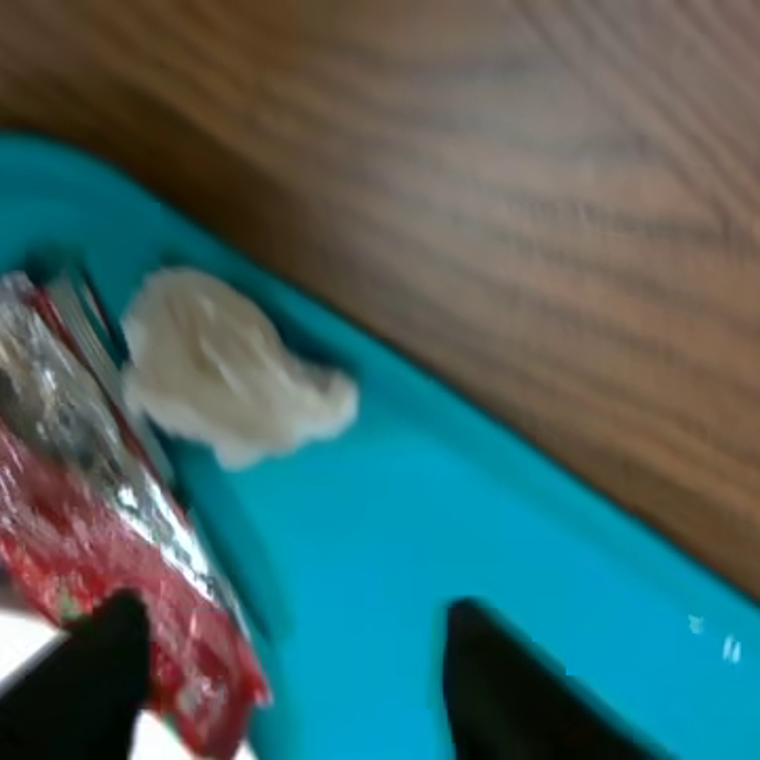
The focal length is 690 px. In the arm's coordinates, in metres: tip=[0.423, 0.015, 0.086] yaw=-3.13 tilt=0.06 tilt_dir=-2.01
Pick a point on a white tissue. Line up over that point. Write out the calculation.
White tissue: at (218, 381)
Spot straight below the gripper: (287, 423)
Offset right in the image ≈ -0.015 m
Offset up in the image ≈ 0.011 m
Image right, in the arm's axes = (cos(yaw), sin(yaw)) = (cos(-3.13), sin(-3.13)) = (-1.000, -0.012)
Image up, in the arm's axes = (-sin(yaw), cos(yaw)) = (0.012, -1.000)
Move = offset right × image right + offset up × image up = -0.015 × (-1.000, -0.012) + 0.011 × (0.012, -1.000) = (0.015, -0.011) m
New position = tip + move = (0.423, 0.015) + (0.015, -0.011) = (0.438, 0.004) m
Length of the move = √(0.015² + (-0.011)²) = 0.019 m
Lined up before moving (within 0.02 m)? 0.019 < 0.02, so yes
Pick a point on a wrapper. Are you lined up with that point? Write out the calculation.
Wrapper: at (3, 440)
Spot straight below the gripper: (287, 423)
Offset right in the image ≈ -0.063 m
Offset up in the image ≈ -0.004 m
Image right, in the arm's axes = (cos(yaw), sin(yaw)) = (cos(-3.13), sin(-3.13)) = (-1.000, -0.012)
Image up, in the arm's axes = (-sin(yaw), cos(yaw)) = (0.012, -1.000)
Move = offset right × image right + offset up × image up = -0.063 × (-1.000, -0.012) + (-0.004) × (0.012, -1.000) = (0.063, 0.005) m
New position = tip + move = (0.423, 0.015) + (0.063, 0.005) = (0.486, 0.020) m
Length of the move = √(0.063² + 0.005²) = 0.063 m
Lined up (within 0.02 m)? 0.063 ≥ 0.02, so no
